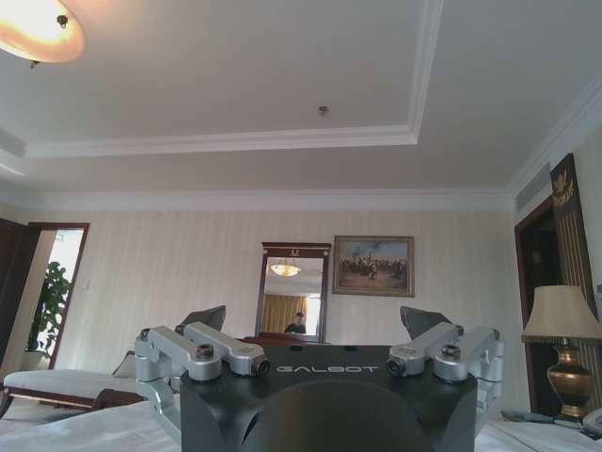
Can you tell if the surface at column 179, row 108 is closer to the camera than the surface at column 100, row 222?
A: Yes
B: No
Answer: A
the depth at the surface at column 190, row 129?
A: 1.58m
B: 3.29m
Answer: B
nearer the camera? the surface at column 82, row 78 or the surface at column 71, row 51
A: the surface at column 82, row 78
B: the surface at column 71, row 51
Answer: B
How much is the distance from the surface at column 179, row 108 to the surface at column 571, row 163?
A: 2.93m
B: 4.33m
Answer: A
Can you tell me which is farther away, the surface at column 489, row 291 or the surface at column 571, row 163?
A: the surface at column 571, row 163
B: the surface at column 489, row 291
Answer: B
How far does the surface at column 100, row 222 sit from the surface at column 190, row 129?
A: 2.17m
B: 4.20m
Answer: A
